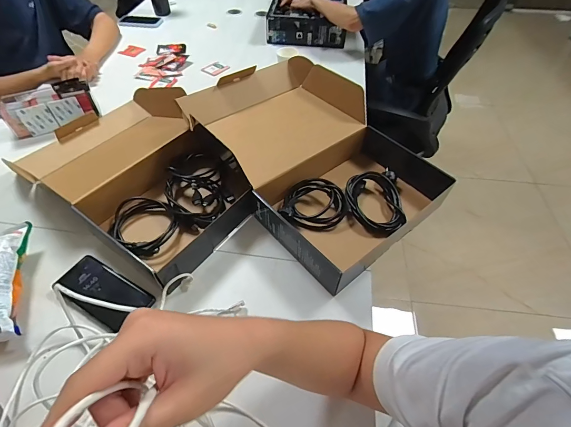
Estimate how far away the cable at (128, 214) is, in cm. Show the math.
Edge pixels: (120, 203), (167, 241)
Physical size ≈ 11.8 cm
Size in pixels = √((167 − 120)² + (241 − 203)²) = 60 px
Focal length ≈ 310 px
Depth = focal length × physical size ÷ size in pixels = 310 × 11.8 ÷ 60 = 61.0 cm
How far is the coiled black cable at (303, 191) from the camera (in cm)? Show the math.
Edge pixels: (278, 210), (347, 209)
Physical size ≈ 14.3 cm
Size in pixels = √((347 − 278)² + (210 − 209)²) = 69 px
Depth = focal length × physical size ÷ size in pixels = 310 × 14.3 ÷ 69 = 64.2 cm
